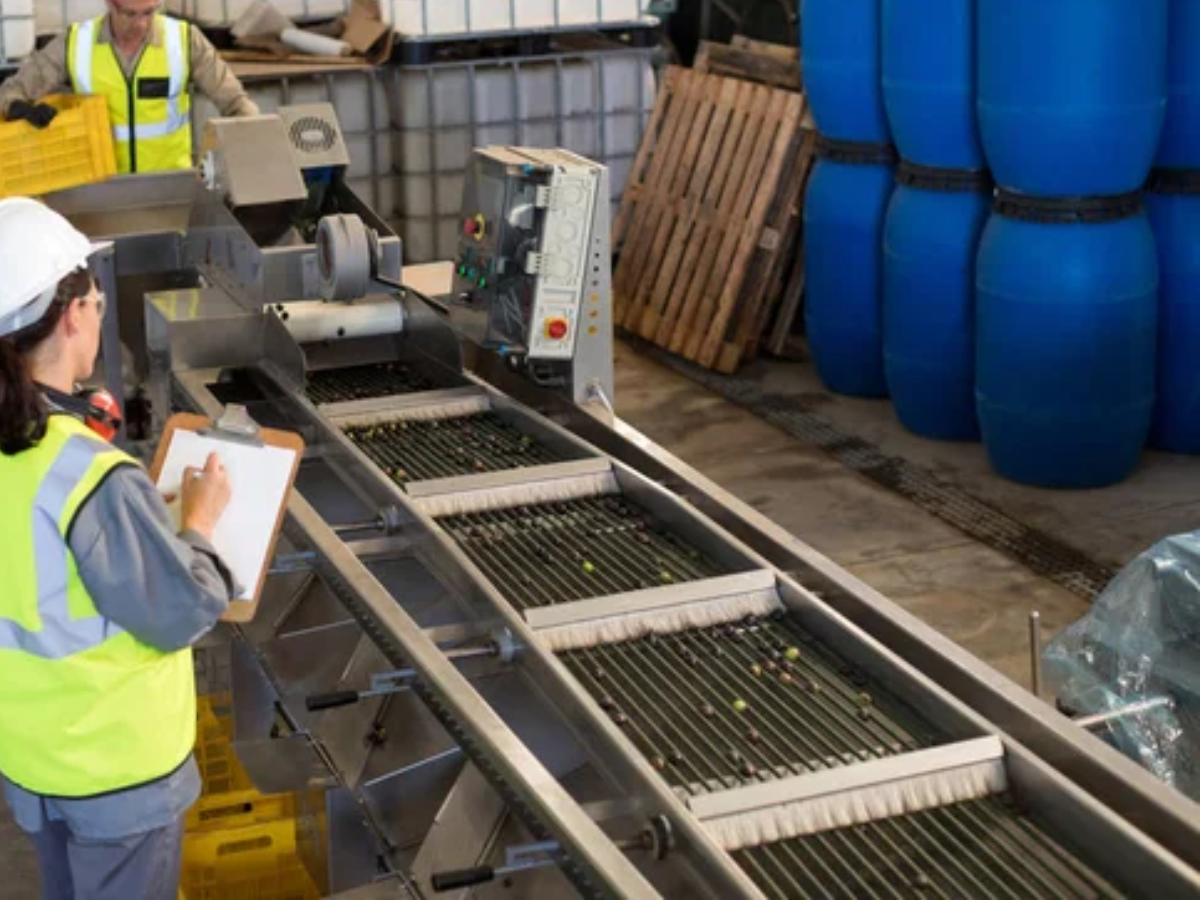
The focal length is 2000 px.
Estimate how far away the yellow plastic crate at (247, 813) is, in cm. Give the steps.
Edges: (188, 816), (294, 801)
Actual size ≈ 23.4 cm
Apparent size = √((294 - 188)² + (816 - 801)²) = 107 px
Depth = focal length × actual size / apparent size = 2000 × 23.4 / 107 = 437.4 cm
